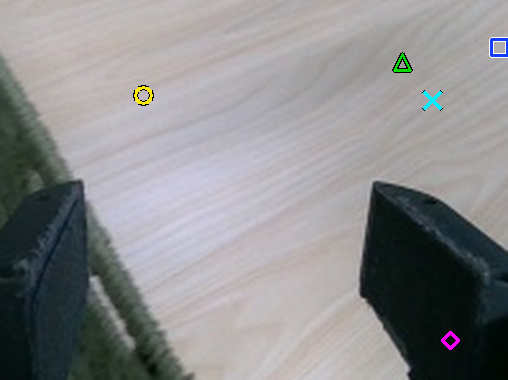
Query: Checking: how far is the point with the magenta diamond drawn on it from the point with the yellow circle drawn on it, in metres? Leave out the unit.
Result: 0.293
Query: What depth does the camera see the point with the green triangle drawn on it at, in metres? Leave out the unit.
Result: 0.446
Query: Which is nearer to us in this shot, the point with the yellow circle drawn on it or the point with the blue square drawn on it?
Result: point with the yellow circle drawn on it
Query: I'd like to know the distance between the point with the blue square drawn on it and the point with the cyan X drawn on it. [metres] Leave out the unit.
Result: 0.111
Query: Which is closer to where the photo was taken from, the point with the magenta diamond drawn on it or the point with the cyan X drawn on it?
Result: point with the magenta diamond drawn on it
